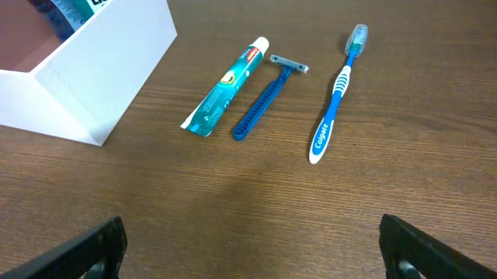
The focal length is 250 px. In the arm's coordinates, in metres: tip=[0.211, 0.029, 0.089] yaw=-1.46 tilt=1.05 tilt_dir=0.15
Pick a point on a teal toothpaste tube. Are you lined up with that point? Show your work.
Teal toothpaste tube: at (200, 122)
Spot straight below the gripper: (255, 271)
Error right in the image ≈ -0.052 m
Error up in the image ≈ 0.129 m
Image right, in the arm's axes = (cos(yaw), sin(yaw)) = (cos(-1.46), sin(-1.46)) = (0.111, -0.994)
Image up, in the arm's axes = (-sin(yaw), cos(yaw)) = (0.994, 0.111)
Move = error right × image right + error up × image up = -0.052 × (0.111, -0.994) + 0.129 × (0.994, 0.111) = (0.122, 0.066) m
Target = tip + move = (0.211, 0.029) + (0.122, 0.066) = (0.333, 0.095) m
Distance to move = √(0.122² + 0.066²) = 0.139 m
Lined up (within 0.02 m)? 0.139 ≥ 0.02, so no
